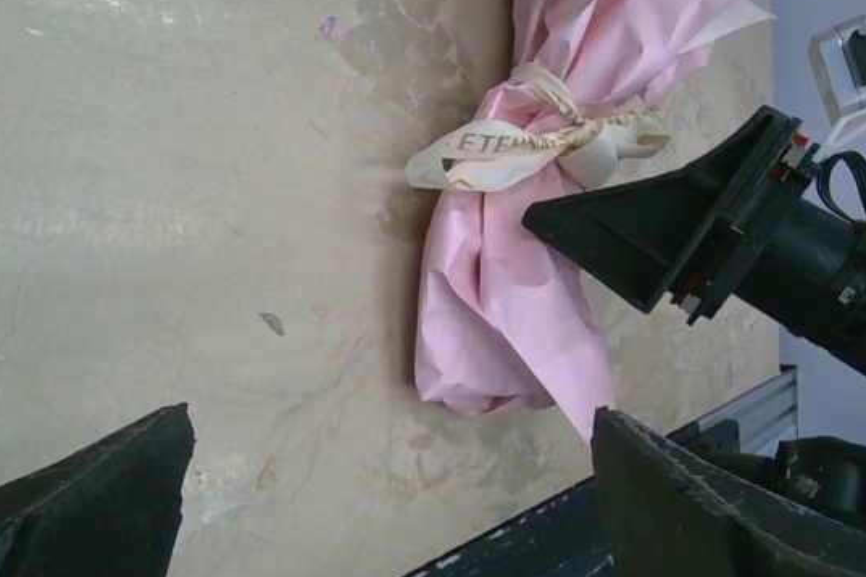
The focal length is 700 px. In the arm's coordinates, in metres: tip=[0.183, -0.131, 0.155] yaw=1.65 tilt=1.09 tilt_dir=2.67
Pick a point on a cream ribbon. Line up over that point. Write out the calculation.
Cream ribbon: at (491, 153)
Where the gripper would land: (111, 373)
Gap right in the picture ≈ 0.155 m
Gap up in the picture ≈ 0.100 m
Picture right, in the arm's axes = (cos(yaw), sin(yaw)) = (cos(1.65), sin(1.65)) = (-0.079, 0.997)
Picture up, in the arm's axes = (-sin(yaw), cos(yaw)) = (-0.997, -0.079)
Move = gap right · picture right + gap up · picture up = 0.155 · (-0.079, 0.997) + 0.100 · (-0.997, -0.079) = (-0.112, 0.147) m
Target = tip + move = (0.183, -0.131) + (-0.112, 0.147) = (0.071, 0.016) m
Length of the move = √((-0.112)² + 0.147²) = 0.185 m
Already lined up (within 0.02 m)? 0.185 ≥ 0.02, so no
